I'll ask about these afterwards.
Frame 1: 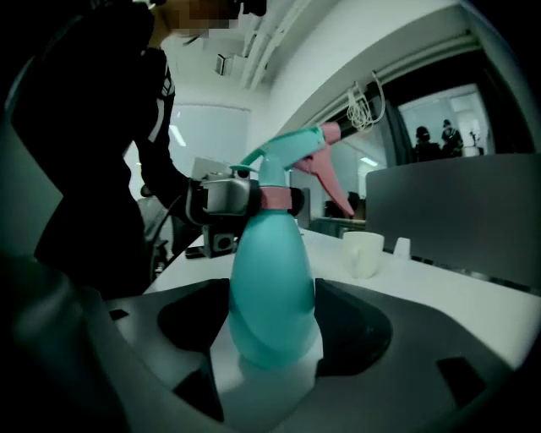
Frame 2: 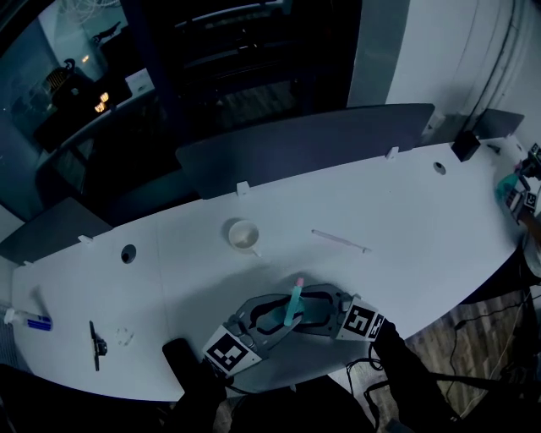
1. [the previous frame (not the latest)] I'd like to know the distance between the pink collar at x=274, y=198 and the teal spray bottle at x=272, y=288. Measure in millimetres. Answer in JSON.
{"estimate_mm": 56}
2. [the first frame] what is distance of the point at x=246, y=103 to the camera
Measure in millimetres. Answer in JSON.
{"estimate_mm": 1492}
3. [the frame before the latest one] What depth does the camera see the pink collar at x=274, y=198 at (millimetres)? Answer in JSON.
{"estimate_mm": 85}
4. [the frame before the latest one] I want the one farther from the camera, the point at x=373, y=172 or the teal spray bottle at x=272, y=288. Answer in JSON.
{"estimate": "point at x=373, y=172"}
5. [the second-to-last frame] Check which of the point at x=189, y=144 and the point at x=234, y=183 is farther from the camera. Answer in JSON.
{"estimate": "point at x=189, y=144"}
